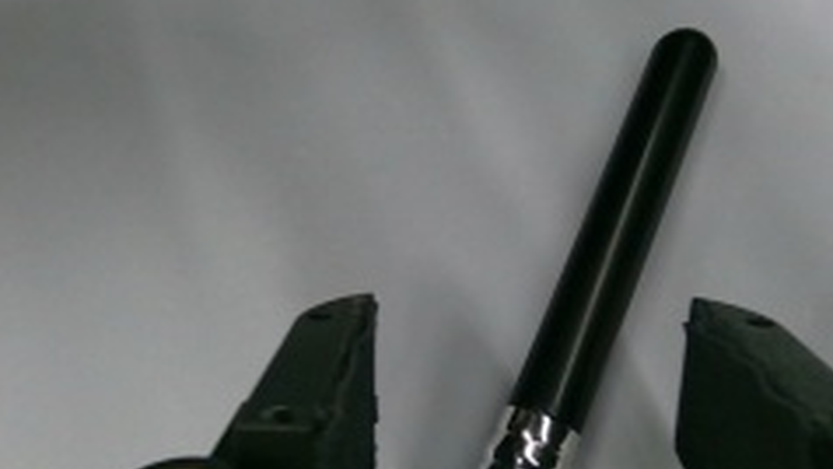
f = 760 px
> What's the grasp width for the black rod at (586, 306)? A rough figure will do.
11 mm
